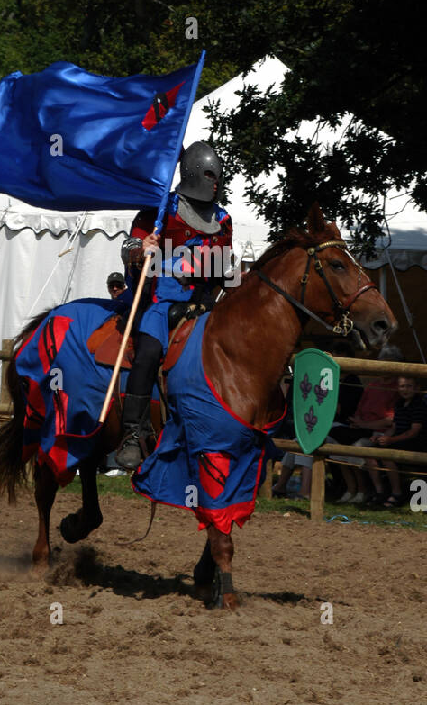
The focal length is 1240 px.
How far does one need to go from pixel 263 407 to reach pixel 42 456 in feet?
5.29

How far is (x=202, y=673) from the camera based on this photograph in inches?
216

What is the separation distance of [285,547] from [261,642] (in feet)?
10.4

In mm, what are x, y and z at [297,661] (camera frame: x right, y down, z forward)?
(384, 1408, 5717)

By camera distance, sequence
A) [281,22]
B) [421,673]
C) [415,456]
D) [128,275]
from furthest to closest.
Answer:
[281,22] > [415,456] > [128,275] > [421,673]

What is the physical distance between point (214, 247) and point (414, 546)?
360 cm

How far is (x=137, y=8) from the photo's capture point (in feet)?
113

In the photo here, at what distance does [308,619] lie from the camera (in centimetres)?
652

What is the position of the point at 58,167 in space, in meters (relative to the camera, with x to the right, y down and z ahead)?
(-0.93, -1.11, 7.36)

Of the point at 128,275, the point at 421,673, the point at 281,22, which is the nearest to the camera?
the point at 421,673

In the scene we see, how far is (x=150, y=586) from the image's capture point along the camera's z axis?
7.35 metres

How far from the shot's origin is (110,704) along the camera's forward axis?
5.00 metres

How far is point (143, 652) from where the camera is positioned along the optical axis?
5779 mm

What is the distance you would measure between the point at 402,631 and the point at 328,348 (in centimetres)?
662

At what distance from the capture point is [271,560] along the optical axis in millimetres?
8561

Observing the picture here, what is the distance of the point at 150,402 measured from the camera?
6.75m

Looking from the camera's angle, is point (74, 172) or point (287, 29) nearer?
point (74, 172)

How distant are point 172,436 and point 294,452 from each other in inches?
186

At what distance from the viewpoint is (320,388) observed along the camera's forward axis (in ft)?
21.8

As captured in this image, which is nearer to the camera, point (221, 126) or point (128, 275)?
point (128, 275)

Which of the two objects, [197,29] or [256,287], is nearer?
[256,287]

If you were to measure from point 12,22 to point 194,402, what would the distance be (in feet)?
122

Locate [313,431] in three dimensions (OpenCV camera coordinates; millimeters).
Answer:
(540, 425, 6691)
